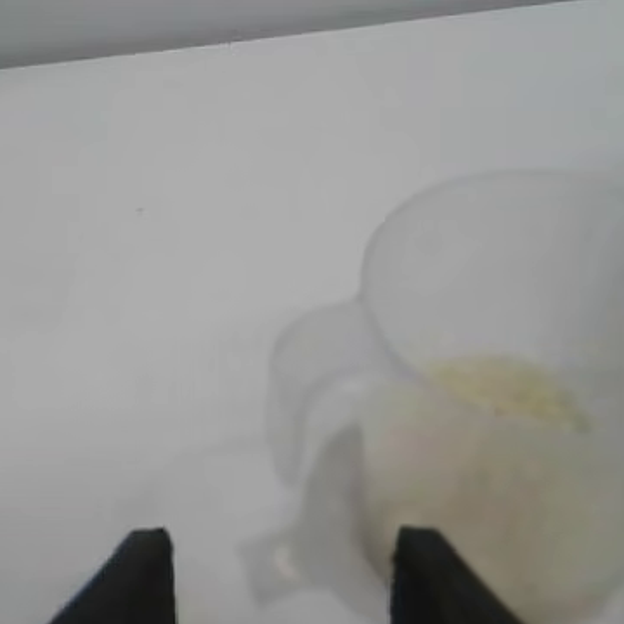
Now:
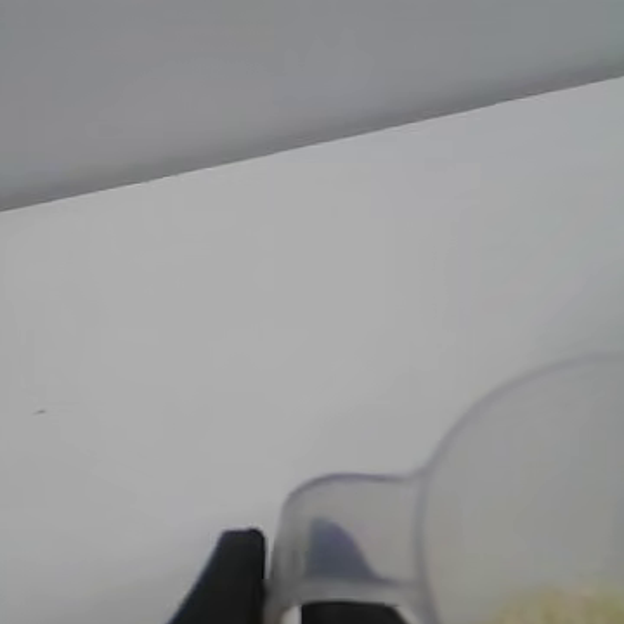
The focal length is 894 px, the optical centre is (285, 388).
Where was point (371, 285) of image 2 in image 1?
[412, 144]
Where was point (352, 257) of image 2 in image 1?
[399, 121]
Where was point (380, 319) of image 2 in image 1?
[416, 171]
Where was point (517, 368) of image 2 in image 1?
[521, 216]
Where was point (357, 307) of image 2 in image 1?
[399, 160]
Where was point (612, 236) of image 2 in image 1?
[617, 124]
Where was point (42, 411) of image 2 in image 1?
[143, 213]
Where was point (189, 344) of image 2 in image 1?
[261, 175]
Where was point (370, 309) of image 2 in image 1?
[409, 162]
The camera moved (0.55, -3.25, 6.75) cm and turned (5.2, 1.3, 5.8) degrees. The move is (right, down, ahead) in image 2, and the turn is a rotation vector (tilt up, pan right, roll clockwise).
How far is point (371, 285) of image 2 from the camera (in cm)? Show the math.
Match in image 1: (412, 144)
Lens distortion: small
Without the rotation = (412, 144) rotated by (-5.2, -1.3, -5.8) degrees = (368, 219)
Disparity in y = 219 - 285 = -66 px
Pixels from centre = 219 - 388 = -169 px
Depth = (focal length × move down - pixels from centre × move ahead) / disparity = (894 × (-3.25) - (-169) × 6.75) / (-66) = (-2905.5 - (-1140.75)) / (-66) = -1764.75 / (-66) = 26.7 cm
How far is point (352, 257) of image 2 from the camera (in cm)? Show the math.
Match in image 1: (399, 121)
Lens distortion: small
Without the rotation = (399, 121) rotated by (-5.2, -1.3, -5.8) degrees = (353, 199)
Disparity in y = 199 - 257 = -58 px
Pixels from centre = 199 - 388 = -189 px
Depth = (focal length × move down - pixels from centre × move ahead) / disparity = (894 × (-3.25) - (-189) × 6.75) / (-58) = (-2905.5 - (-1275.75)) / (-58) = -1629.75 / (-58) = 28.1 cm
